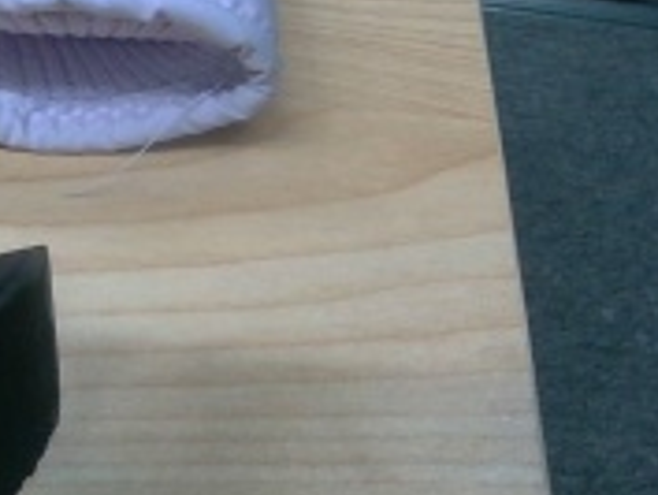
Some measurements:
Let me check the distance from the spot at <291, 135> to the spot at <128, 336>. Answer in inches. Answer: 2 inches
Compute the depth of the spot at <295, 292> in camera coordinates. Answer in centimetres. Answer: 14 centimetres
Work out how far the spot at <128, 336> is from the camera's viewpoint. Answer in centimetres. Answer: 13 centimetres
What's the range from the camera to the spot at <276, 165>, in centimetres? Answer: 15 centimetres
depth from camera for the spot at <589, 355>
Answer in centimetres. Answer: 84 centimetres
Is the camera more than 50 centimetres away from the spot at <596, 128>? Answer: yes
